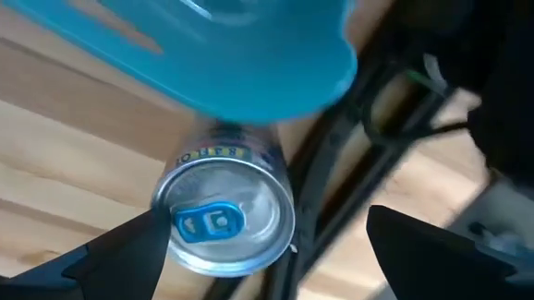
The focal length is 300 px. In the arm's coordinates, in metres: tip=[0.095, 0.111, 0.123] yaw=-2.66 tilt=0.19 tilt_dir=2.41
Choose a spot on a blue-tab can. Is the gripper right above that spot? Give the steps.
Blue-tab can: at (223, 215)
Where the gripper would land: (272, 213)
Error right in the image ≈ -0.019 m
Error up in the image ≈ 0.003 m
Image right, in the arm's axes = (cos(yaw), sin(yaw)) = (cos(-2.66), sin(-2.66)) = (-0.886, -0.463)
Image up, in the arm's axes = (-sin(yaw), cos(yaw)) = (0.463, -0.886)
Move = error right × image right + error up × image up = -0.019 × (-0.886, -0.463) + 0.003 × (0.463, -0.886) = (0.018, 0.006) m
New position = tip + move = (0.095, 0.111) + (0.018, 0.006) = (0.113, 0.117) m
Length of the move = √(0.018² + 0.006²) = 0.019 m
Lined up (within 0.02 m)? 0.019 < 0.02, so yes
